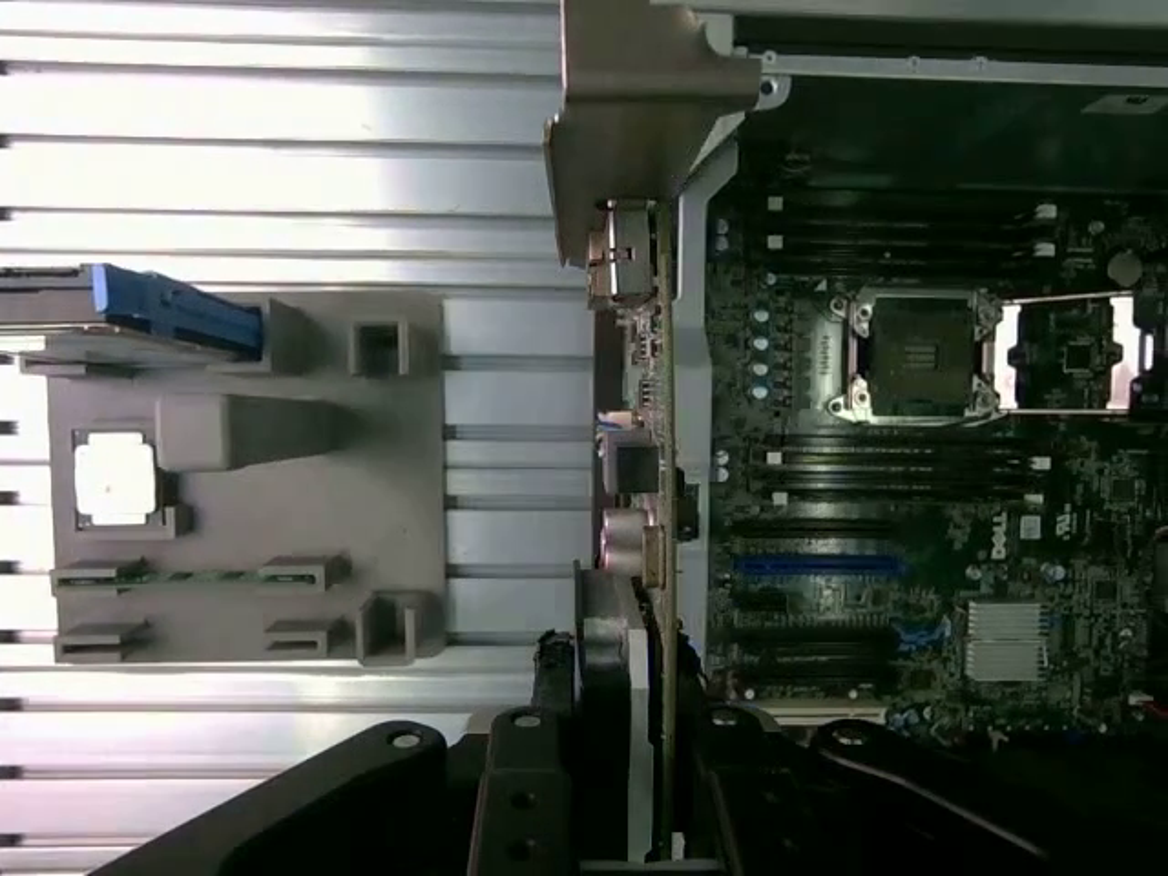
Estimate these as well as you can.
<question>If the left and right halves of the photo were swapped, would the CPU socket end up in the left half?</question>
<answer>yes</answer>
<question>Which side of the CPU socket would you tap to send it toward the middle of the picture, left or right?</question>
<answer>right</answer>
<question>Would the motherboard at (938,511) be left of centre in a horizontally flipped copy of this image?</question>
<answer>yes</answer>
